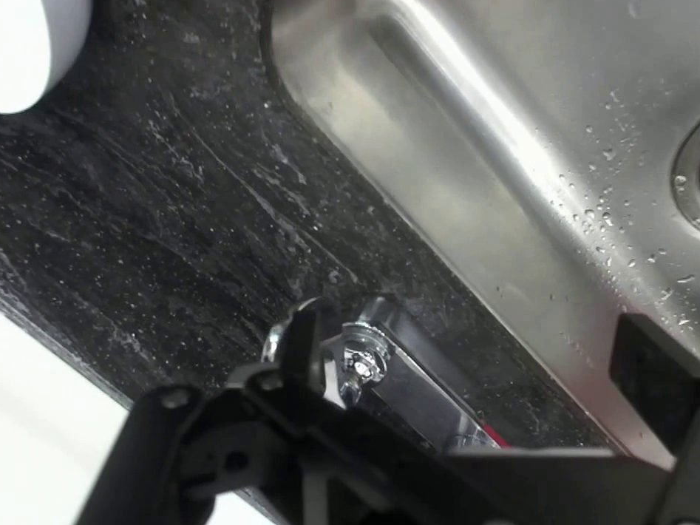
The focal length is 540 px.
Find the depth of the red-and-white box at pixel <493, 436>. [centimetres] I can't find the red-and-white box in this picture.
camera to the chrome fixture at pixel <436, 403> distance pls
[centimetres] about 32.2 cm
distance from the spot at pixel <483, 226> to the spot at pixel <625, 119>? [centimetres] about 11.3 cm
